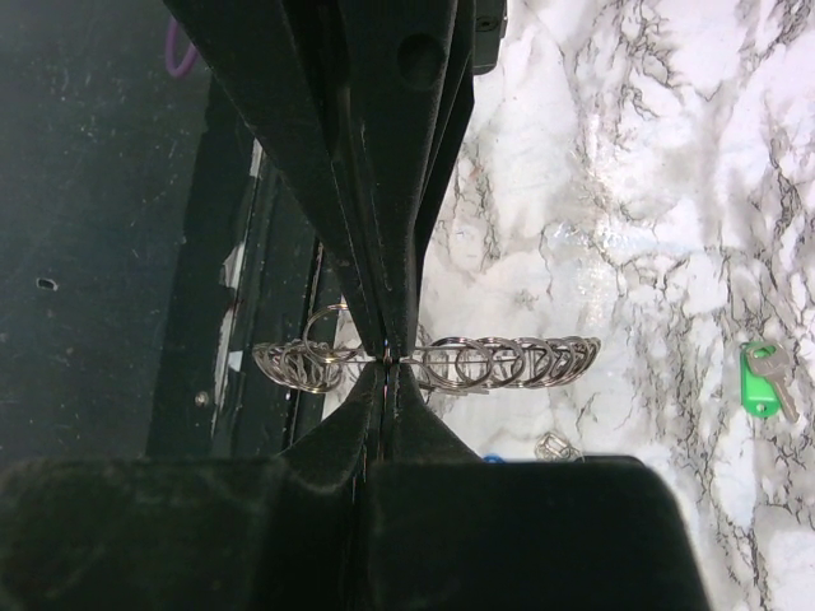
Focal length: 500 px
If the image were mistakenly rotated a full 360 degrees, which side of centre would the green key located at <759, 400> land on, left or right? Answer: Right.
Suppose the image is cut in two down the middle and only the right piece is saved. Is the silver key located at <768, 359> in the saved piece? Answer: Yes.
